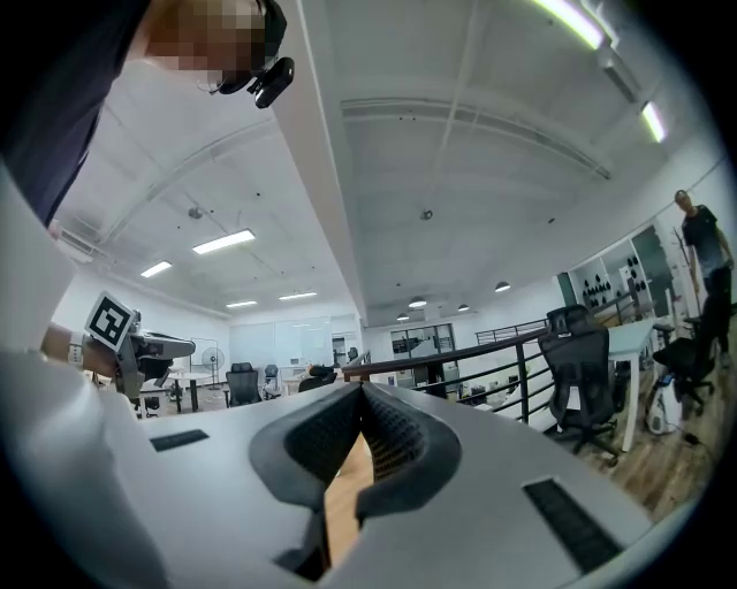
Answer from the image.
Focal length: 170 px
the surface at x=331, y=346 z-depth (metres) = 5.59
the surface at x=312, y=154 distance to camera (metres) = 0.80
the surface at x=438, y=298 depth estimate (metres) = 6.58
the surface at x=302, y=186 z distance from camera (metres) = 2.46
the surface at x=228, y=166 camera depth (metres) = 1.75
